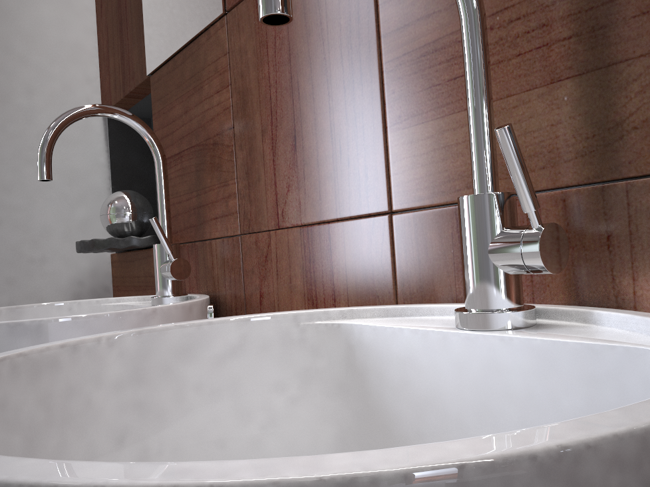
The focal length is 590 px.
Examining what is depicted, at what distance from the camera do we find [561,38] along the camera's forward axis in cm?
43

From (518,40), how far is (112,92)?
1045 mm

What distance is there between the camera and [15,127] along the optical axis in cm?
125

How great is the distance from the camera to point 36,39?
1.28 metres

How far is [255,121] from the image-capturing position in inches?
31.2

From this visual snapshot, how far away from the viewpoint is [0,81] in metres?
1.24

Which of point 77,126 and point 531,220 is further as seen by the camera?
point 77,126

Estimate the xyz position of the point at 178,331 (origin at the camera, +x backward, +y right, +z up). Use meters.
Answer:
(-0.49, -0.12, -0.07)

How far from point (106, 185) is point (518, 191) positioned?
3.80 ft

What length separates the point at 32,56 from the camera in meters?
1.28

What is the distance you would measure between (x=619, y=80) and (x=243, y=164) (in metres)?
0.53

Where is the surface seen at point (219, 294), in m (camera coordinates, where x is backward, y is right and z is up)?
(-0.90, -0.16, -0.08)

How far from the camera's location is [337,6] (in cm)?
64

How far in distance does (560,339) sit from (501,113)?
0.20 m

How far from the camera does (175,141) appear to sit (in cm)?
101

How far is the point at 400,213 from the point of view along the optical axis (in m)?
0.57

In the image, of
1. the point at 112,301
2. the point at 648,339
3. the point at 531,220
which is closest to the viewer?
the point at 648,339

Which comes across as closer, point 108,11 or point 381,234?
point 381,234

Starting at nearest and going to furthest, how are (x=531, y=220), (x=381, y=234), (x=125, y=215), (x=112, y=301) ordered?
(x=531, y=220)
(x=381, y=234)
(x=112, y=301)
(x=125, y=215)

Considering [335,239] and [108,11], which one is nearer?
[335,239]

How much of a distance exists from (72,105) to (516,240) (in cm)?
119

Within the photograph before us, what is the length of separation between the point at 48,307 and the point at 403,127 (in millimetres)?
740

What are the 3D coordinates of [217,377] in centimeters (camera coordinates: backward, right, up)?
(-50, -9, -11)
